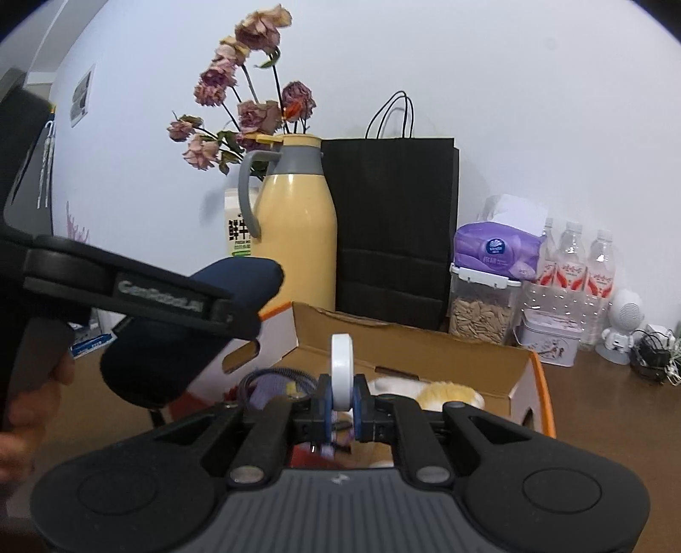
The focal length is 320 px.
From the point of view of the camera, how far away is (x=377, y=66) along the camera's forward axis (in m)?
0.522

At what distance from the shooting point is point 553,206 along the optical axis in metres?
0.465

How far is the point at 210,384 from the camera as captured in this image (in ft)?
1.020

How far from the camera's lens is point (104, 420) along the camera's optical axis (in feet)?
0.870

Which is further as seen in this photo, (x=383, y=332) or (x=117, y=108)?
(x=117, y=108)

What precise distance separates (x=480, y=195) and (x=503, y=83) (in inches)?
9.47

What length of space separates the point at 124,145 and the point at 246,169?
110.3cm

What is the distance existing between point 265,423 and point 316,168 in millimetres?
438

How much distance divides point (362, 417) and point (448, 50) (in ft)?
2.244

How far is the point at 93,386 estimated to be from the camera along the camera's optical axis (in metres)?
0.317

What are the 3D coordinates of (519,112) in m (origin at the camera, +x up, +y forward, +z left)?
(0.362, 0.438, -0.331)

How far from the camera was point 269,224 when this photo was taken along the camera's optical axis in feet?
1.425

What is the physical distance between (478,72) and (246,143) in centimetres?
46.2

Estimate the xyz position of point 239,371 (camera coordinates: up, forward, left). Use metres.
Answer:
(-0.075, 0.353, 0.119)

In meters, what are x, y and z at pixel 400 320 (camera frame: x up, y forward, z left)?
(-0.023, 0.545, -0.103)

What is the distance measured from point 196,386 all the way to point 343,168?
434 millimetres

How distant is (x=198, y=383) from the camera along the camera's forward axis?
295 millimetres

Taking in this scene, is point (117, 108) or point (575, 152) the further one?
point (117, 108)

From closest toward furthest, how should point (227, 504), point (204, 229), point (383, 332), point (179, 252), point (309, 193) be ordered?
point (227, 504) → point (383, 332) → point (309, 193) → point (204, 229) → point (179, 252)

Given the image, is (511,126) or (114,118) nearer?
(511,126)

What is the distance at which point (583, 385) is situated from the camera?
361mm

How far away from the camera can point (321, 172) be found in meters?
0.454

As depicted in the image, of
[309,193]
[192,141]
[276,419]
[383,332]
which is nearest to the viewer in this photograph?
[276,419]
